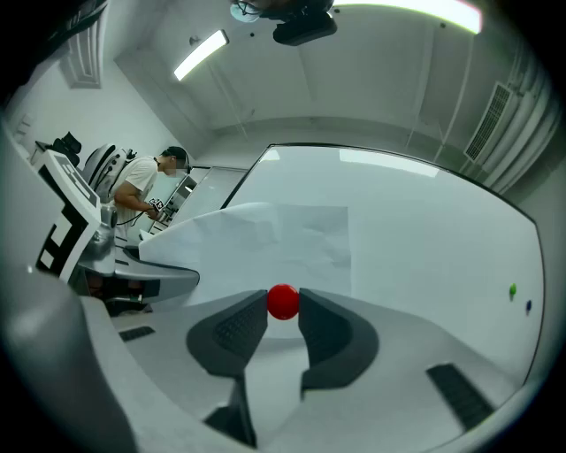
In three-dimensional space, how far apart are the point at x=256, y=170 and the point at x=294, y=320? 44.4 cm
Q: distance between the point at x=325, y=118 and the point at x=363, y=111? 55.1 cm
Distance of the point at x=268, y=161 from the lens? 44.8 cm
